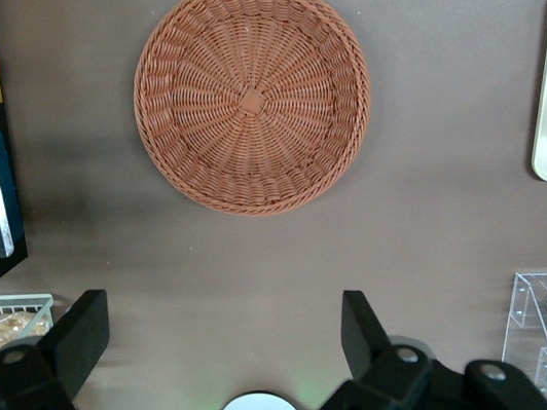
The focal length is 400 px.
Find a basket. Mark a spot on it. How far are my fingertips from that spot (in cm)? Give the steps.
Where the fingertips would meet: at (228, 296), depth ≈ 16.3 cm
Basket: at (251, 83), depth ≈ 52.7 cm
Forward = object depth − fingertip depth = 52.7 − 16.3 = 36.4 cm
Right of the fingertips ≈ 0.4 cm
Down from the fingertips ≈ -16.5 cm
Straight-line distance = √(forward² + right² + down²) = √(36.4² + 0.4² + (-16.5)²) = 40.0 cm
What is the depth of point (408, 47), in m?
0.517
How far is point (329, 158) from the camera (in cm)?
52.1
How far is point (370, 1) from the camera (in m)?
0.503
